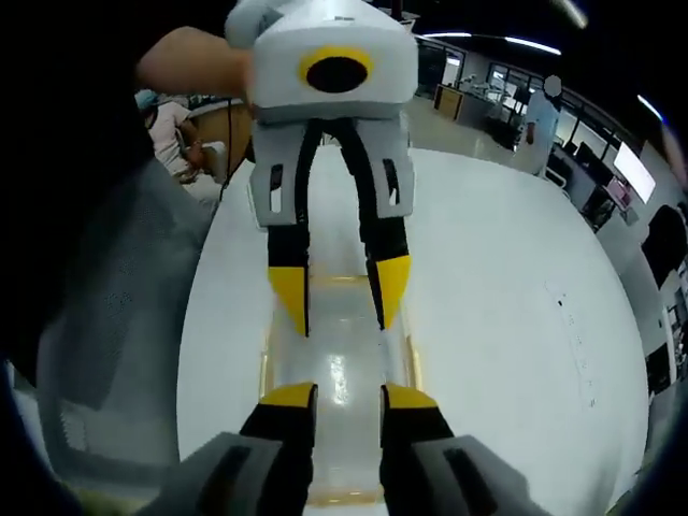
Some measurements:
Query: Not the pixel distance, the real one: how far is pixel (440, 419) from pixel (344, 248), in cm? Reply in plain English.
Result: It's about 25.6 centimeters.
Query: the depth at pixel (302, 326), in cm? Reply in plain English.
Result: Roughly 13.3 centimeters from the viewpoint.
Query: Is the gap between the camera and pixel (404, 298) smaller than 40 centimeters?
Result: yes
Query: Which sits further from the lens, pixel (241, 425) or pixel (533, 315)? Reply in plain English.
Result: Pixel (533, 315) is the more distant one.
